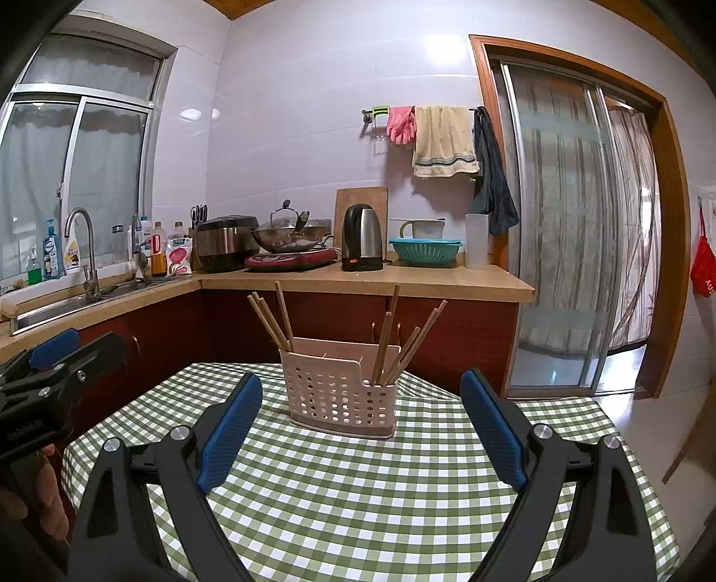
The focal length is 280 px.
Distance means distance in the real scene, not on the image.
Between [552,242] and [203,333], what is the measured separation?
177.8 centimetres

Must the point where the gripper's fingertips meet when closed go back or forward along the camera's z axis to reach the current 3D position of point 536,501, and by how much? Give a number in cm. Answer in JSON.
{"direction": "back", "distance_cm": 8.3}

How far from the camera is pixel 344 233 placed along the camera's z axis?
0.890 m

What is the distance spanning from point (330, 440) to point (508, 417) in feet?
1.258

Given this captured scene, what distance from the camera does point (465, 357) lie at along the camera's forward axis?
73.1 centimetres

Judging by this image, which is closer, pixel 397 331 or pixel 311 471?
pixel 311 471

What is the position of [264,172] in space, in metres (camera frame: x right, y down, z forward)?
(-0.537, -0.730, 1.357)

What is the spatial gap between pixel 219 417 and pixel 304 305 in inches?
29.72

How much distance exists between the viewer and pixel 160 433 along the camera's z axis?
36.1cm

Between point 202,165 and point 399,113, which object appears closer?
point 399,113

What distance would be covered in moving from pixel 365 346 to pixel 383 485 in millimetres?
215

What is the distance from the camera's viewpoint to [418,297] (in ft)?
2.329

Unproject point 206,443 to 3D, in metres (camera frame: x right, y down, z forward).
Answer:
(-0.050, 0.046, 0.070)

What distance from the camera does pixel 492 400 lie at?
0.093 m

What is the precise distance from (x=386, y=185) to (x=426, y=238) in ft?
1.217

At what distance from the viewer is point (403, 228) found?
103.8 cm

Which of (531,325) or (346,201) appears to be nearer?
(346,201)

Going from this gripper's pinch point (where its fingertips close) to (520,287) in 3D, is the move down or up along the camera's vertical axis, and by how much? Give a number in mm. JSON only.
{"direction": "up", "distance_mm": 75}

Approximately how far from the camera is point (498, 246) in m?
1.090

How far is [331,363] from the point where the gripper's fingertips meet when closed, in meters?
0.261

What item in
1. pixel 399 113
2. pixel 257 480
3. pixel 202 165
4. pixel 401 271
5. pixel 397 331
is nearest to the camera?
pixel 257 480

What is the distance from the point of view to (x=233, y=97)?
4.262ft

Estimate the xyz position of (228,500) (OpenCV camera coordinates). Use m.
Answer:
(-0.173, 0.261, 0.259)

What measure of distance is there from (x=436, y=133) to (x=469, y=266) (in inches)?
23.68

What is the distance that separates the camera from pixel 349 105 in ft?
3.762

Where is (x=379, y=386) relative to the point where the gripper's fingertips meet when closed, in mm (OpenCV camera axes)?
(26, 85, 252)

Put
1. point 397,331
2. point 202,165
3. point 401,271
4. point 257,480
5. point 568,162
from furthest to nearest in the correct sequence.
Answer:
point 202,165 → point 568,162 → point 401,271 → point 397,331 → point 257,480
